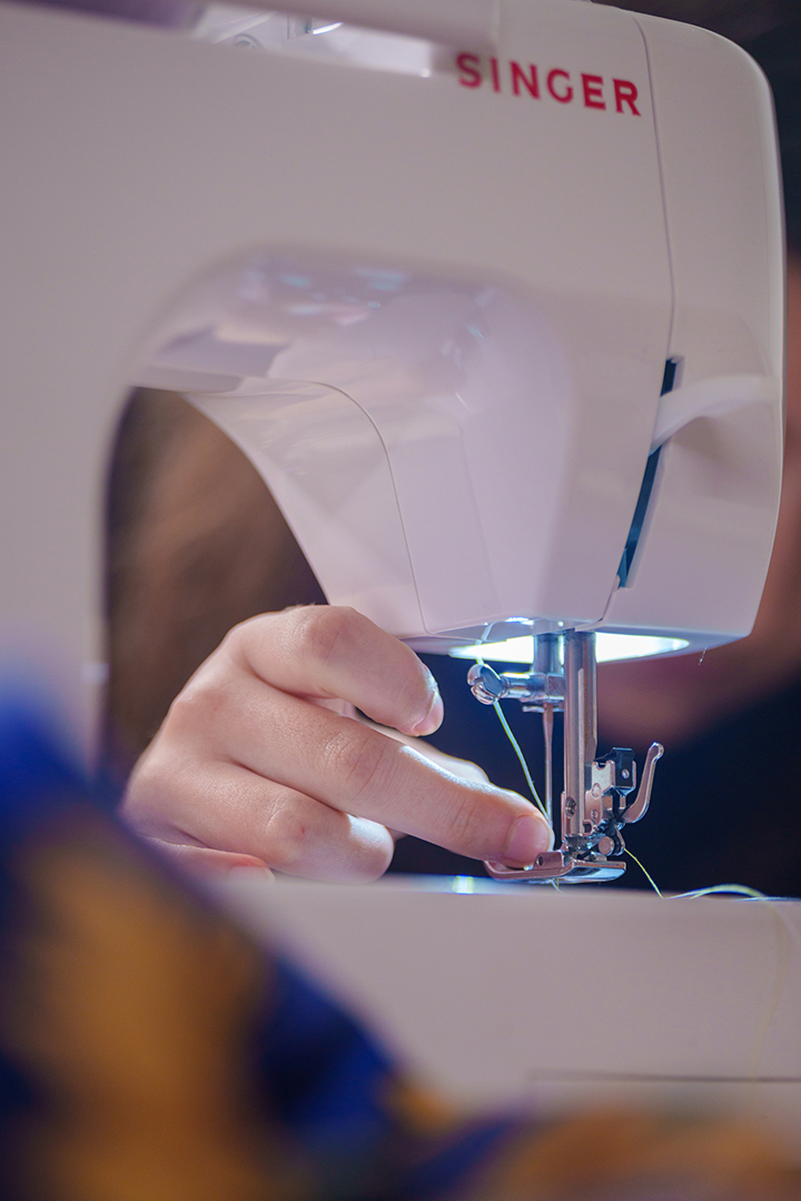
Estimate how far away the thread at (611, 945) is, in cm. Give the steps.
Edge pixels: (784, 691), (784, 1079)
Physical size ~ 7.7 cm
Size in pixels = 1079 - 691 = 388 px
Focal length ~ 3080 px
Depth = focal length * physical size / size in pixels = 3080 * 7.7 / 388 = 61.1 cm
